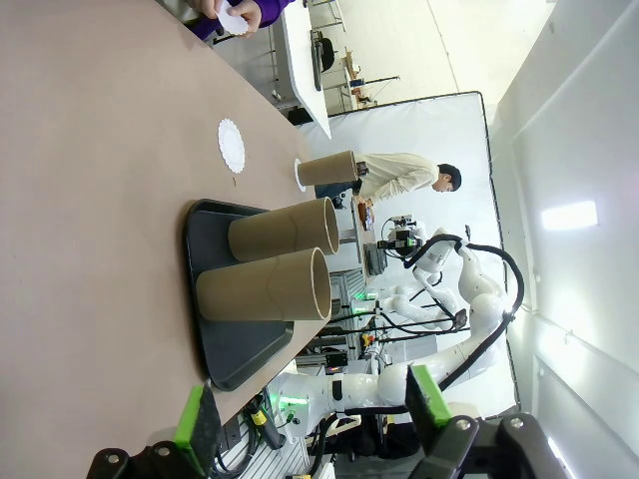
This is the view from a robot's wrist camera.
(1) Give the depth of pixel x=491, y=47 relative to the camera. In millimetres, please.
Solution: 3285
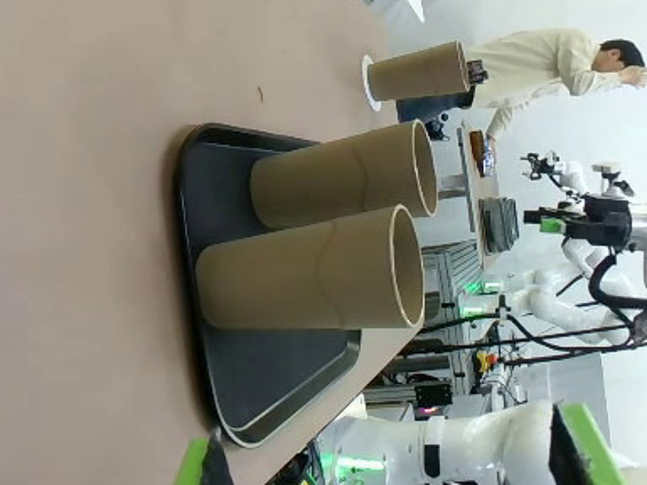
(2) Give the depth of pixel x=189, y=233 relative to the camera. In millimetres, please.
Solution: 435
